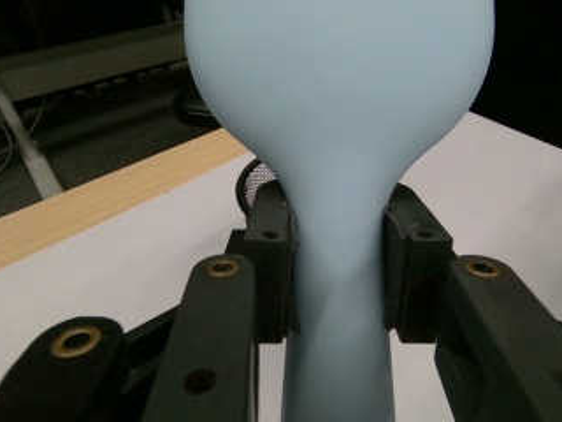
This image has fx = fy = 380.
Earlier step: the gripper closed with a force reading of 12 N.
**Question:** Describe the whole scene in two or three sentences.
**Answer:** A black two-fingered gripper is holding a smooth light-blue object by its narrow part, with its wide rounded end at the top. Behind it is a white surface with a light wooden strip along one side and a black mesh item partly hidden from view. The background beyond is dark.

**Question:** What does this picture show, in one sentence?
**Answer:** The picture shows a black gripper grasping a smooth light-blue object with a wide rounded end above a white surface.

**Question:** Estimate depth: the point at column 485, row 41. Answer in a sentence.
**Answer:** The z-distance from the camera to the point at column 485, row 41 is 77 mm.

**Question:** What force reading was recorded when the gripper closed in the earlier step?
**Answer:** The recorded force reading was 12 N.

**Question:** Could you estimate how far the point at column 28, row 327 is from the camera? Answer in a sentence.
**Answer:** Along the camera's viewing axis, the point at column 28, row 327 is 290 mm out.

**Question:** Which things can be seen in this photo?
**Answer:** Black gripper, light-blue object, white surface, wooden strip, black mesh item

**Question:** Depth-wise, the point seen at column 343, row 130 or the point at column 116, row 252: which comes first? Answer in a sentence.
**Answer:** Checking the point seen at column 343, row 130 against the point at column 116, row 252, the one with less depth is the point seen at column 343, row 130.

